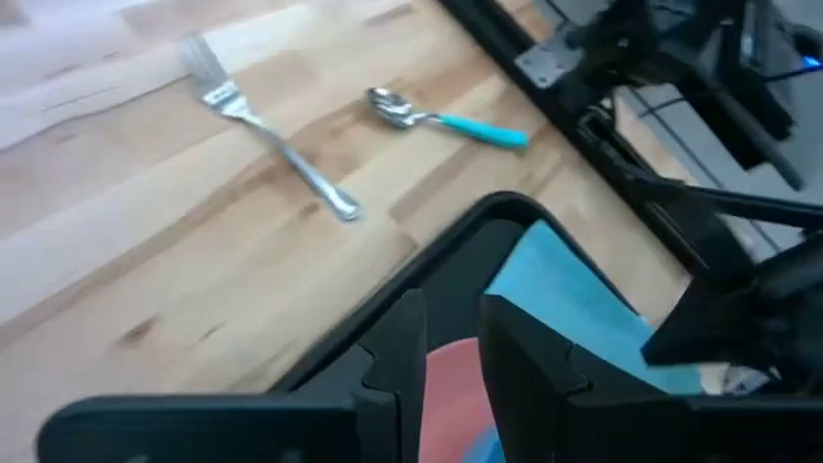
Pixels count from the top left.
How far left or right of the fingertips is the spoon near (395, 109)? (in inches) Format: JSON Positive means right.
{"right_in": -1.2}

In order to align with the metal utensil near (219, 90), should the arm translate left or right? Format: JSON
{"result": "left"}

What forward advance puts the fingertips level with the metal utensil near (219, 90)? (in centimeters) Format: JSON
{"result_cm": 26.6}

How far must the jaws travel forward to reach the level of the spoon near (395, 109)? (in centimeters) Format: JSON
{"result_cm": 32.3}

